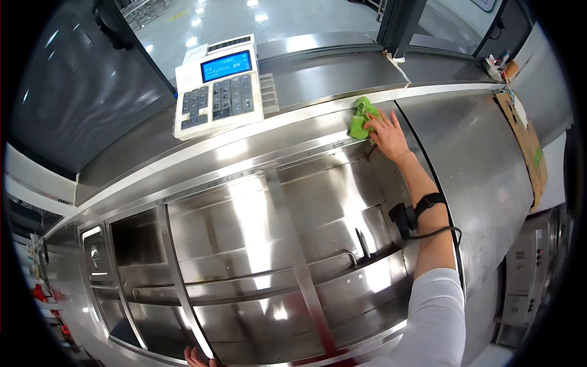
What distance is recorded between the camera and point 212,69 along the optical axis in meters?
0.348

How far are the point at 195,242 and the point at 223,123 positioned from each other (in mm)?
637

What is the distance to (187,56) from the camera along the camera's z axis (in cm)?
37.3

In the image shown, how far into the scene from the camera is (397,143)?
15.44 inches

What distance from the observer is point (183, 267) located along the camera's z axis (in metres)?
0.731

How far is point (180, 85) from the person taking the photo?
0.347 m

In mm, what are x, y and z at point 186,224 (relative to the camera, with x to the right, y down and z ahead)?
(-486, 235, 740)

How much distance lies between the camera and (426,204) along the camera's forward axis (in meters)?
0.267

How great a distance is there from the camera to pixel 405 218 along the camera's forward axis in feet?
0.930

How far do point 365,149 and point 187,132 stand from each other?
1.776 ft

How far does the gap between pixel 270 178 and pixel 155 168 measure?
1.126 ft

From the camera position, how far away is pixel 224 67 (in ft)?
1.147

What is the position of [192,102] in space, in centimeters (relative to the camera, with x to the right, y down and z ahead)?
(-21.2, -15.0, 34.0)

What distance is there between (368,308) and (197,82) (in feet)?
2.698

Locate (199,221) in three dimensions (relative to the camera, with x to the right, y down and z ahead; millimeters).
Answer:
(-402, 208, 724)

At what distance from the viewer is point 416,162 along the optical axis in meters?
0.348
